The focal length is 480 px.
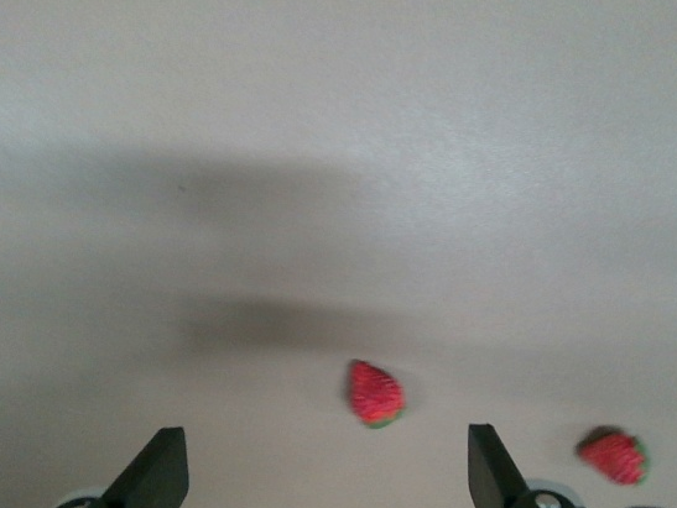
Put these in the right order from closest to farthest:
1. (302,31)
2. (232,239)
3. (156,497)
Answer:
1. (156,497)
2. (302,31)
3. (232,239)

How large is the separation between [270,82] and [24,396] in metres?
0.237

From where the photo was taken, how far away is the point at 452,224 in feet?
0.899

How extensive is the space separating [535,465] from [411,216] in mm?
182

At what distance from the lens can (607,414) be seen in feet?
0.966

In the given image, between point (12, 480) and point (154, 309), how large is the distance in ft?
0.474

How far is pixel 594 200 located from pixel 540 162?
0.131 ft

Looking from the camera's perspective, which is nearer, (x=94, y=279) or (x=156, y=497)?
(x=156, y=497)

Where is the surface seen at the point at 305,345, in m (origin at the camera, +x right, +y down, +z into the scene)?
(-0.020, 0.055, 0.287)

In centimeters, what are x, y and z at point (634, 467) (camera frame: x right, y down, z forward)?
(17.7, 12.8, 27.5)

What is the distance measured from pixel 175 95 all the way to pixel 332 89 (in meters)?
0.085

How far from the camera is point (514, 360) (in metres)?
0.288

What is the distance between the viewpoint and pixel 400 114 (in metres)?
0.263

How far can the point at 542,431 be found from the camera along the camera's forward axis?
0.973ft

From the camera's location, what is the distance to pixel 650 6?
0.252 m

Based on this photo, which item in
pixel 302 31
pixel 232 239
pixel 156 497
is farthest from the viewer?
pixel 232 239

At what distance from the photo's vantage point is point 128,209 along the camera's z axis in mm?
274

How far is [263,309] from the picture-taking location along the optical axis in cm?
28.4

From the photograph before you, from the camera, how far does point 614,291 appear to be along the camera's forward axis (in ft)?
0.918

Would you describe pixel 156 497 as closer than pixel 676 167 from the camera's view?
Yes

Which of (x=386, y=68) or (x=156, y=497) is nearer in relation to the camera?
(x=156, y=497)

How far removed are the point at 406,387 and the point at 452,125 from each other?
0.158 metres

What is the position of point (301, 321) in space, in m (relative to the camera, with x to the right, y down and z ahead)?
(-0.022, 0.040, 0.285)
